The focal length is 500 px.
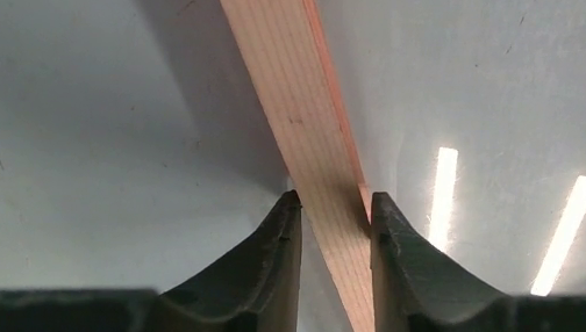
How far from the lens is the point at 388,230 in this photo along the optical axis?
0.112 m

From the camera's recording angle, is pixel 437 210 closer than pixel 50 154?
No

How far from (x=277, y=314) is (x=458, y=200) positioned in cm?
10.1

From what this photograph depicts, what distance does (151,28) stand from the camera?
11.6 centimetres

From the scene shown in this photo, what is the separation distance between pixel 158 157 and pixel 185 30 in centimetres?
3.6

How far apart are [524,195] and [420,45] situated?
0.289 ft

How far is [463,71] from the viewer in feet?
0.474

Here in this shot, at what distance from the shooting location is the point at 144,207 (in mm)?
145

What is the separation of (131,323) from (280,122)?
81mm

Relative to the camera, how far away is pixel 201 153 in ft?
0.458

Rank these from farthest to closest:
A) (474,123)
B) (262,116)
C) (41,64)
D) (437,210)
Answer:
1. (437,210)
2. (474,123)
3. (262,116)
4. (41,64)

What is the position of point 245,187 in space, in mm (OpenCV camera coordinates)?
(-13, 6, 150)

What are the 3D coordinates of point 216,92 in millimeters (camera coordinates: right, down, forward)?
(-19, -19, 130)

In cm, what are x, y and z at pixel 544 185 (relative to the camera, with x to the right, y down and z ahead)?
(9.8, 0.8, 18.7)

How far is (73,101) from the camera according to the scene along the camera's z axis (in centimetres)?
12.2

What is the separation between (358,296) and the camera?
16.4 centimetres

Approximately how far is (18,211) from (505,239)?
172 millimetres

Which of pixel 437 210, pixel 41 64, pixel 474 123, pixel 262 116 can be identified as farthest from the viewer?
pixel 437 210

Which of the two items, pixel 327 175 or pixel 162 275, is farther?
pixel 162 275

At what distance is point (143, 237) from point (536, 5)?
13.3 cm

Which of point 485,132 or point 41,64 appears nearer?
point 41,64

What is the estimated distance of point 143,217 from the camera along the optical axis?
14.7 cm

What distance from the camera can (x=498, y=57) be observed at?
0.145 m
